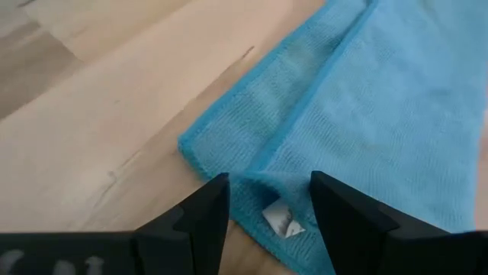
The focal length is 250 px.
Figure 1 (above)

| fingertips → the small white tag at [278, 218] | 0.8 inches. |
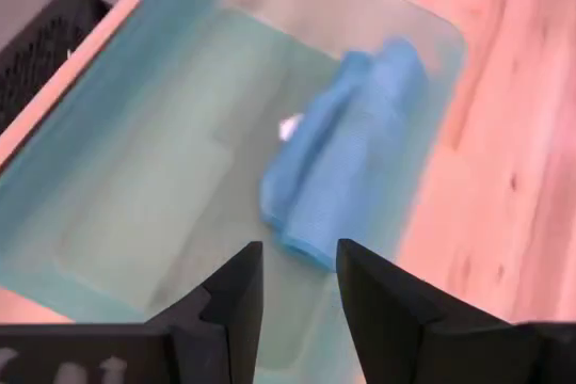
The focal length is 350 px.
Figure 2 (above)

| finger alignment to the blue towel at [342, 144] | 1.4 inches to the right, 0.5 inches up. |
